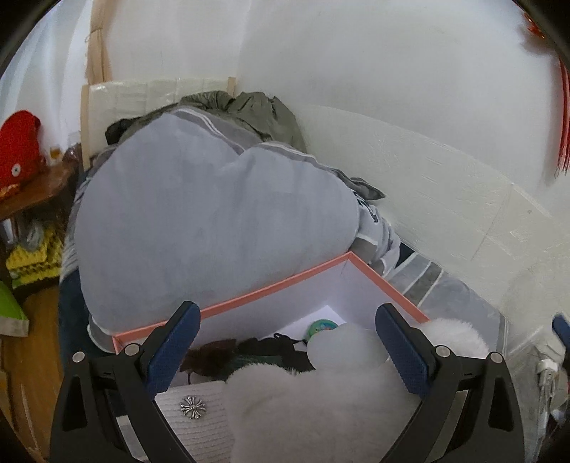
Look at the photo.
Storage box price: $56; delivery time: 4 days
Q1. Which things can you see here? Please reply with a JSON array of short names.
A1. ["black gripper fingers", "open box with a reddish rim", "large grey-blue cushion", "olive fabric", "white fluffy object", "white wall", "red object", "red tassel"]

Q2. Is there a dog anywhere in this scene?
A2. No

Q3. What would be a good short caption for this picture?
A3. Gripper reaching over an open box

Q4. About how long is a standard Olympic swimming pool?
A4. 50 metres

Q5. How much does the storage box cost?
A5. The storage box costs $56.

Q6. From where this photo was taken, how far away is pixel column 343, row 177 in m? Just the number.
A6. 0.602

